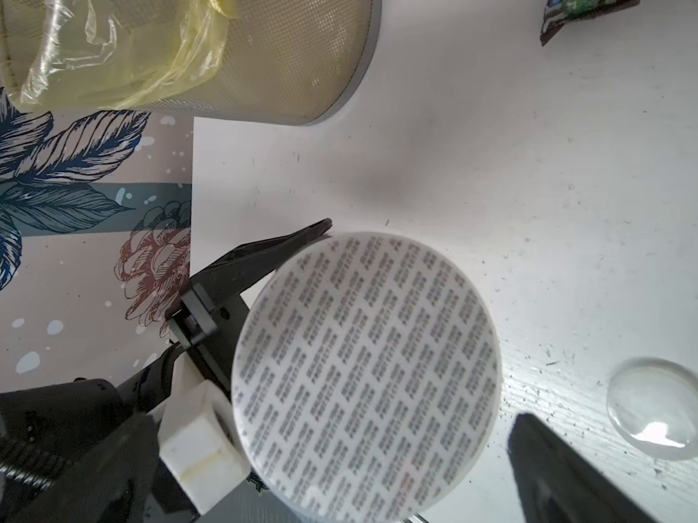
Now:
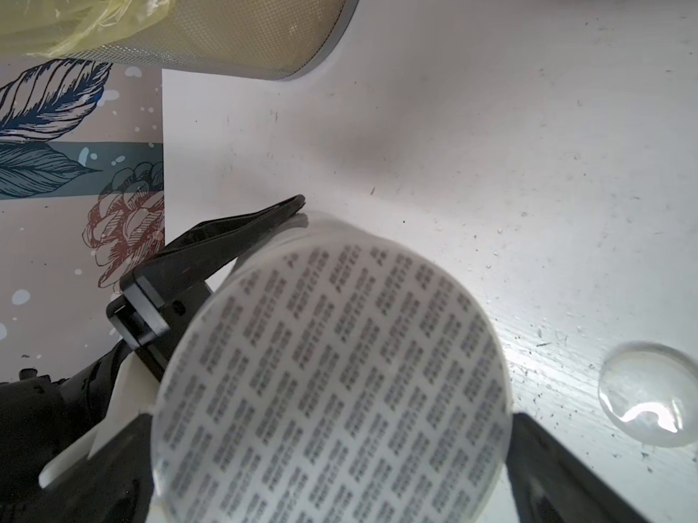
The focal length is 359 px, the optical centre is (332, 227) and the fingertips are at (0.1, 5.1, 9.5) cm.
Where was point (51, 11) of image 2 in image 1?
[128, 75]
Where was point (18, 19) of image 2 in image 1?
[103, 81]
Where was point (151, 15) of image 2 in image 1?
[203, 75]
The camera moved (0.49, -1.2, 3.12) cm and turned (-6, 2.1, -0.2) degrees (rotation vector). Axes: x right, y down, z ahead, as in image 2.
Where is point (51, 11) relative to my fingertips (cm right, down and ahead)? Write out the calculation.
Same point in image 1: (128, 75)
Lens distortion: small
Without the rotation = (128, 75) rotated by (6, -2.1, 0.2) degrees = (99, 23)
Parallax in x = 99 − 51 = 48 px
Pixels from centre = 99 − 332 = -233 px
Depth = (focal length × move right − pixels from centre × move ahead) ÷ parallax = (359 × 0.49 − (-233) × 3.12) ÷ 48 = (175.91 − (-726.96)) ÷ 48 = 902.87 ÷ 48 = 18.8 cm
Right of the camera ≈ -14.8 cm
Down from the camera ≈ -10.6 cm
Offset = (right, down, depth) − fingertips = (-14.8, -10.6, 18.8) − (0.1, 5.1, 9.5) = (-14.9, -15.7, 9.3) cm
If I closed now, would that point be between the fingertips? no
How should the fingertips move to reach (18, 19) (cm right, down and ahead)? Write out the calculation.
Same point in image 1: (103, 81)
Lens distortion: small
Without the rotation = (103, 81) rotated by (6, -2.1, 0.2) degrees = (72, 30)
Parallax in x = 72 − 18 = 54 px
Pixels from centre = 72 − 332 = -260 px
Depth = (focal length × move right − pixels from centre × move ahead) ÷ parallax = (359 × 0.49 − (-260) × 3.12) ÷ 54 = (175.91 − (-811.2)) ÷ 54 = 987.11 ÷ 54 = 18.3 cm
Right of the camera ≈ -16.1 cm
Down from the camera ≈ -9.9 cm
Offset = (right, down, depth) − fingertips = (-16.1, -9.9, 18.3) − (0.1, 5.1, 9.5) = (-16.2, -15.0, 8.8) cm
If I closed now, would that point be between the fingertips? no
